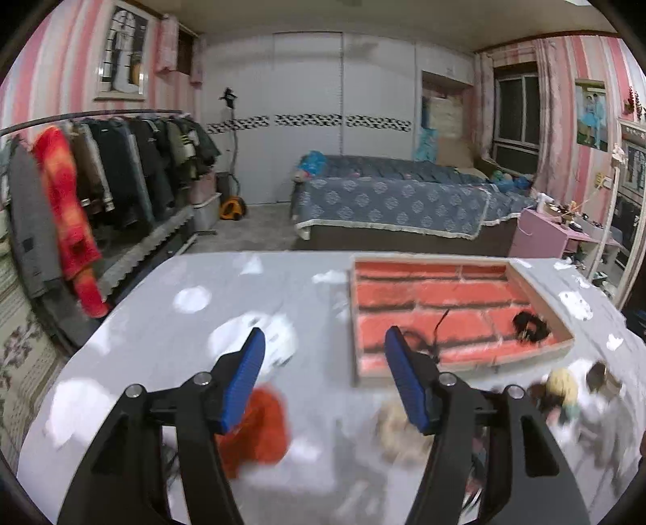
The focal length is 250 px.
[request] Please tell me the depth of the point at (208, 236) as seen from the camera. Answer in feet.
[reply] Maybe 8.1 ft.
[request] What distance separates the point at (424, 240) from the camera? Answer in feet.
[reply] It's roughly 5.1 ft from the lens.
[request] How do the point at (335, 233) and the point at (455, 99) compare, which is closer to the camera?
[reply] The point at (335, 233), by the look of it.
[request] Which is at less depth: the point at (384, 425) or the point at (400, 133)?
[reply] Pretty sure it's the point at (384, 425).
